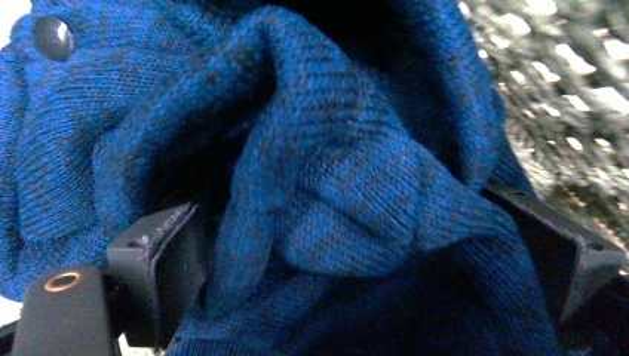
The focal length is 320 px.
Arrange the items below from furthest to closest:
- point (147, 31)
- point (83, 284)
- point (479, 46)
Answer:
1. point (479, 46)
2. point (147, 31)
3. point (83, 284)

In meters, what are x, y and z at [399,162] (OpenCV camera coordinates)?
(0.018, -0.003, 0.069)

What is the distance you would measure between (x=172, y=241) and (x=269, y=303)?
0.099 ft

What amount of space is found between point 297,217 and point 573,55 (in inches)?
2.90

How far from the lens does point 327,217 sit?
0.073 metres

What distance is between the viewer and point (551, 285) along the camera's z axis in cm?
6.9

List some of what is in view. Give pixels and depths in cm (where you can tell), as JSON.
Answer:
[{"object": "blue knitted garment", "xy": [349, 140], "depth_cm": 7.0}, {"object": "dark button", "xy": [54, 37]}, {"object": "basket", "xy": [571, 82], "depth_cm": 8.1}]

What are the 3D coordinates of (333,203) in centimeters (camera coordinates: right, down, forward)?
(0.4, 0.6, 7.1)

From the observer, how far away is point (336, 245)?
2.85 inches

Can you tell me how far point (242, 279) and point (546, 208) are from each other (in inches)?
2.96

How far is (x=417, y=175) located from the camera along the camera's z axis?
7.0 centimetres

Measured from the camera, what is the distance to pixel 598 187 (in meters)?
0.107

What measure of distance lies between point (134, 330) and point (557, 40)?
0.113 meters

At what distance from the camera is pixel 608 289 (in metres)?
0.064

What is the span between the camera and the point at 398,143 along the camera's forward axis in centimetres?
7.0

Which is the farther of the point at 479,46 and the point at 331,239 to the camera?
the point at 479,46

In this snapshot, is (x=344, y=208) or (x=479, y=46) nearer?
(x=344, y=208)

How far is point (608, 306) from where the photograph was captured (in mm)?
64
